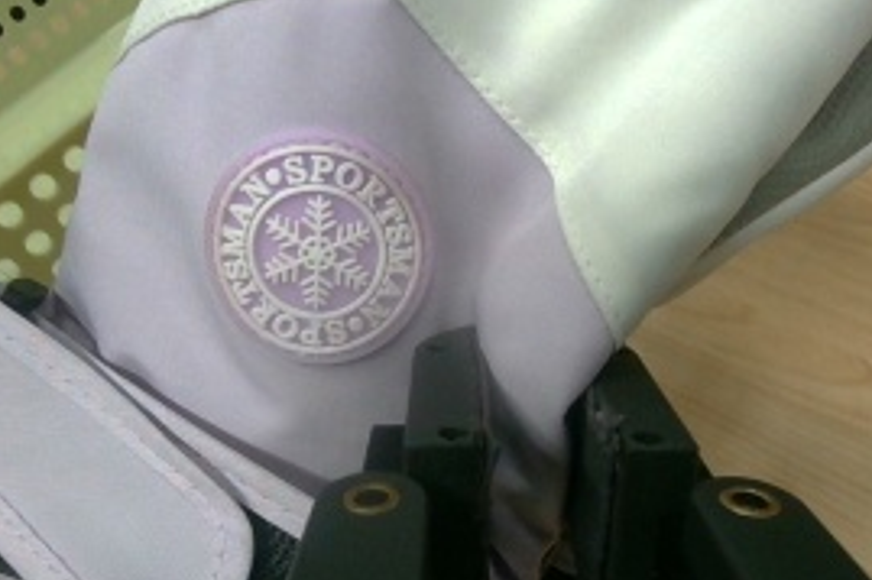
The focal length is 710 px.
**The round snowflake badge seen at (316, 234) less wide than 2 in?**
yep

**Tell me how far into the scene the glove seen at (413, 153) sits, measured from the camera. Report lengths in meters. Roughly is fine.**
The glove seen at (413, 153) sits about 0.08 m away.

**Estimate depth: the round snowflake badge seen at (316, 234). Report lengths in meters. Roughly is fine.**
I'd estimate 0.08 m.

